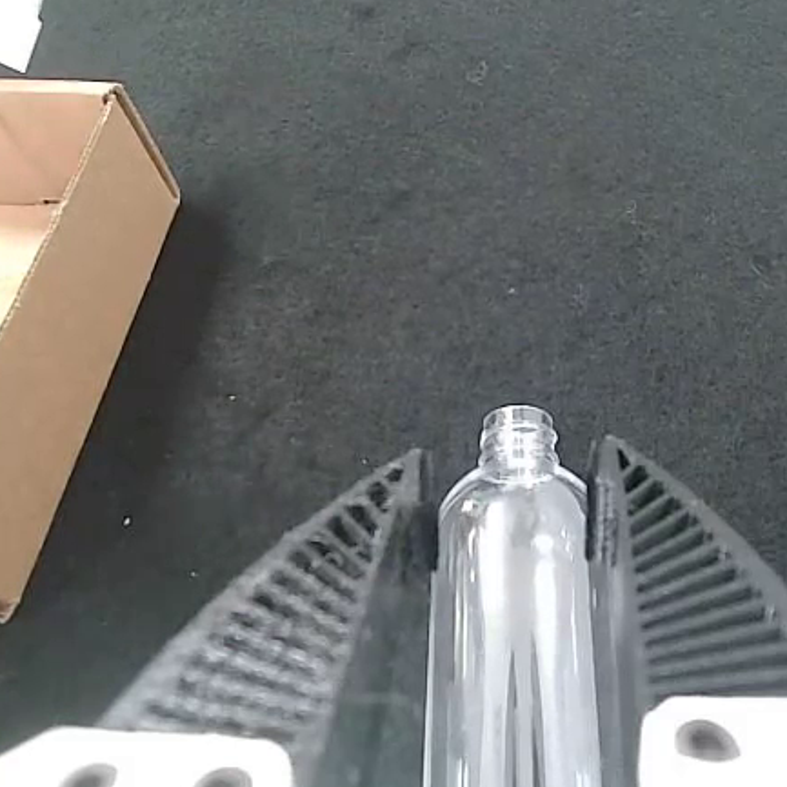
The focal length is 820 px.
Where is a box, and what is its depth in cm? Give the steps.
Pixel: (68, 295)
Endpoints: (22, 590), (75, 82)
Apparent size = sqrt((75 - 22)**2 + (590 - 82)**2) = 511 px
Actual size ~ 14.8 cm
Depth = focal length * actual size / apparent size = 820 * 14.8 / 511 = 23.7 cm
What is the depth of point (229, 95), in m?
0.34
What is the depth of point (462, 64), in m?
0.33
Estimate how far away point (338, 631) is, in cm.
9.9
